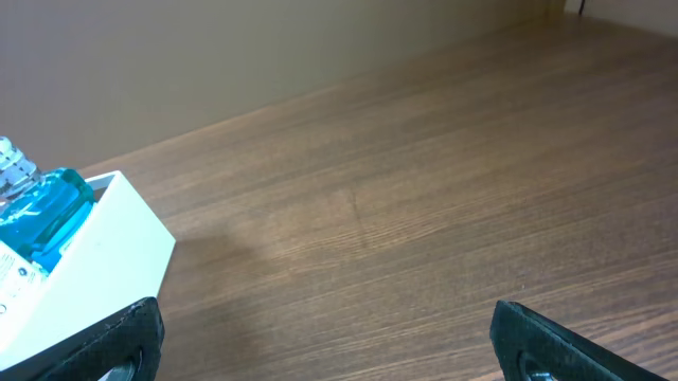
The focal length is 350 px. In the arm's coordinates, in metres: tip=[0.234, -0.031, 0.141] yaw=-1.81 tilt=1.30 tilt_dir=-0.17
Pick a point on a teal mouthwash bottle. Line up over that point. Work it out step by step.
Teal mouthwash bottle: at (46, 199)
Spot straight below the gripper: below the picture
Offset right in the picture ≈ -0.227 m
Offset up in the picture ≈ 0.135 m
Picture right, in the arm's axes = (cos(yaw), sin(yaw)) = (cos(-1.81), sin(-1.81)) = (-0.237, -0.972)
Picture up, in the arm's axes = (-sin(yaw), cos(yaw)) = (0.972, -0.237)
Move = offset right × picture right + offset up × picture up = -0.227 × (-0.237, -0.972) + 0.135 × (0.972, -0.237) = (0.185, 0.189) m
New position = tip + move = (0.234, -0.031) + (0.185, 0.189) = (0.419, 0.158) m
Length of the move = √(0.185² + 0.189²) = 0.264 m
Lined up to begin with (within 0.02 m)? 0.264 ≥ 0.02, so no
